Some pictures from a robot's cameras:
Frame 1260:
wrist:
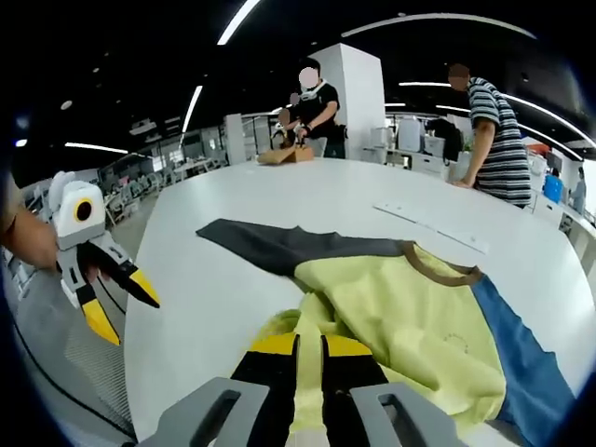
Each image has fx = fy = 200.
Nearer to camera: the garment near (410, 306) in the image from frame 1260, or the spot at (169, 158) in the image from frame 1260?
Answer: the garment near (410, 306) in the image from frame 1260
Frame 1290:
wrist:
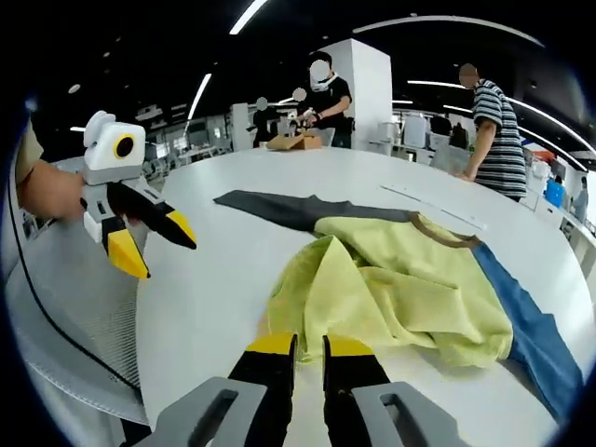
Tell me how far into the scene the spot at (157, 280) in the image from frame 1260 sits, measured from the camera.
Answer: 28.2 cm
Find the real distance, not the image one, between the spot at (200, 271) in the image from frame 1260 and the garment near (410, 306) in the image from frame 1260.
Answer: 31.7 cm
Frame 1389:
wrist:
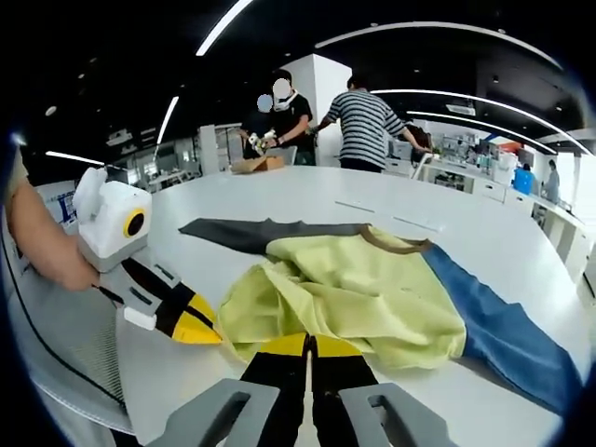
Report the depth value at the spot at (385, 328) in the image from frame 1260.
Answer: 14.7 cm
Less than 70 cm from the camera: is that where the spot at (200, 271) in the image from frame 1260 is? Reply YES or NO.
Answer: YES
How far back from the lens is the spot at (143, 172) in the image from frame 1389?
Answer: 402.1 cm
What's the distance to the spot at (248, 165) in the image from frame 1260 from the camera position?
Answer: 142.6 cm
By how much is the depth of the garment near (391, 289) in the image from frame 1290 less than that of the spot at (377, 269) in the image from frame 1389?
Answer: 11.3 cm
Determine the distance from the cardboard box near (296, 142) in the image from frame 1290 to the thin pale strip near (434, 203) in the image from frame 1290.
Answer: 104.5 cm
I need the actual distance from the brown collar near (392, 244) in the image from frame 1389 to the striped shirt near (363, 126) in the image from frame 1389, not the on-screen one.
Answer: 127.6 cm
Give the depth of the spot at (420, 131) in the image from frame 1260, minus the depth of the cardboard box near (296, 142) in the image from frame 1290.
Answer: 63.3 cm
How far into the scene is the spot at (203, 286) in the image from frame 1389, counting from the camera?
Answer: 25.4 cm
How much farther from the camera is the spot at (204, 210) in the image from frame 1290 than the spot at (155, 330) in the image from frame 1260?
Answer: 22.6 cm
